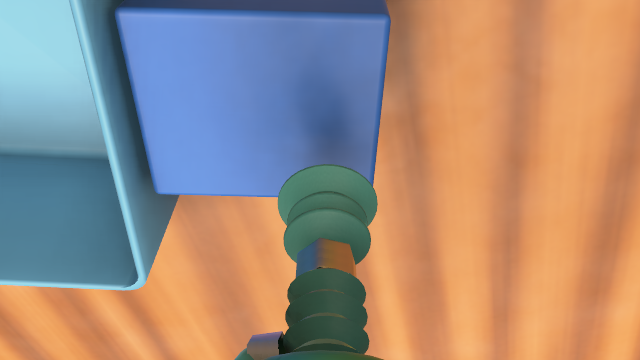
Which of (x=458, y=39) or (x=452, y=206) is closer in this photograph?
(x=458, y=39)

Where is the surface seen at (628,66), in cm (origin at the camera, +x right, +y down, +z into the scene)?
(12.6, -4.7, 20.4)

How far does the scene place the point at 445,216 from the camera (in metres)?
0.255

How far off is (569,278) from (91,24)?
0.886 feet

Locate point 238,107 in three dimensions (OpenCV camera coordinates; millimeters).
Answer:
(-23, -20, 140)

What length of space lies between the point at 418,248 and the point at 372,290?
0.135 feet

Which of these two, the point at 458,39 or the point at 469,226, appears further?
the point at 469,226

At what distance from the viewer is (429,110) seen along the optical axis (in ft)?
0.716

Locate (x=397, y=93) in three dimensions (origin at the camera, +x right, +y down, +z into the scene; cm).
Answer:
(3.3, -3.7, 21.4)

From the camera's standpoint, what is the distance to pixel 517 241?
0.265 m

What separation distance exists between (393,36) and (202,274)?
0.558ft

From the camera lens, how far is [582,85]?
0.210m

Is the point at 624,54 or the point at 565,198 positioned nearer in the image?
the point at 624,54

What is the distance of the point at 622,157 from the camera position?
23.1 cm

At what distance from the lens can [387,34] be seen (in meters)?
0.127

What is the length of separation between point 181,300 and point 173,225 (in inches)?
2.39

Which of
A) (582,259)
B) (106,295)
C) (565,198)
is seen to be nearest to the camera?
(565,198)

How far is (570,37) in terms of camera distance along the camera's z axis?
0.198 m

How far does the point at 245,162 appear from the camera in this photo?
0.496ft

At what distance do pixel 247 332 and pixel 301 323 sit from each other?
0.242 metres

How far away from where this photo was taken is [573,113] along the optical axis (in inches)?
8.58

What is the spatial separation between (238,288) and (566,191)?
18.4 centimetres

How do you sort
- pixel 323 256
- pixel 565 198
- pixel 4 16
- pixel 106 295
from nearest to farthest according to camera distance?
pixel 323 256, pixel 4 16, pixel 565 198, pixel 106 295
